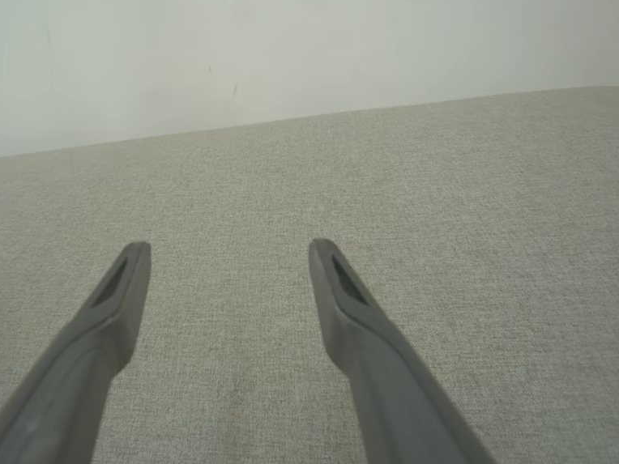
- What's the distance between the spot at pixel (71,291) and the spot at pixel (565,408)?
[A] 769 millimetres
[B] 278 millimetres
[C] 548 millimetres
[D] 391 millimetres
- B
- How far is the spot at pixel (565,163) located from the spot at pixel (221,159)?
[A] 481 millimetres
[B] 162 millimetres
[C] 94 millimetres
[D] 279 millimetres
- D
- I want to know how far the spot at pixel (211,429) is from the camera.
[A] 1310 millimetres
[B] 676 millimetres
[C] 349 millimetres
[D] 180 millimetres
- D
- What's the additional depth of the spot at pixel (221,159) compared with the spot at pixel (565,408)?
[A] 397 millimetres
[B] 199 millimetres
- B
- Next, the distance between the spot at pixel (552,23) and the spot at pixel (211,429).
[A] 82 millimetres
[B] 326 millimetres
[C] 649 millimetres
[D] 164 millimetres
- C
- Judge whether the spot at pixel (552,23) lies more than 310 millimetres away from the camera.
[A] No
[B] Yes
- B
